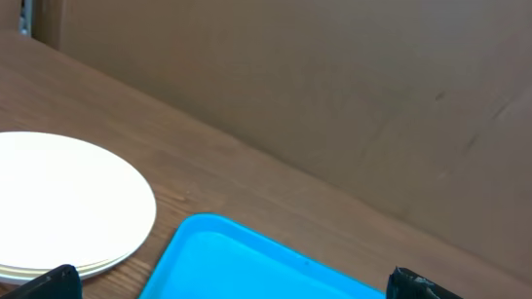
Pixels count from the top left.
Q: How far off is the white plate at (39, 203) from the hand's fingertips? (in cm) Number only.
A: 26.3
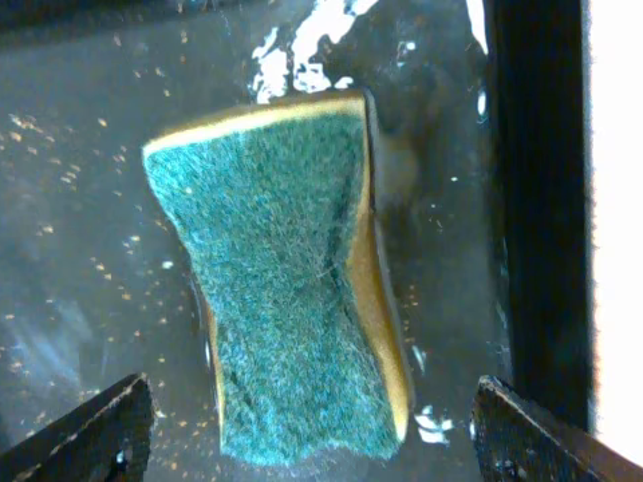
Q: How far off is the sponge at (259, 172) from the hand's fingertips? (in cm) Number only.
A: 5.1
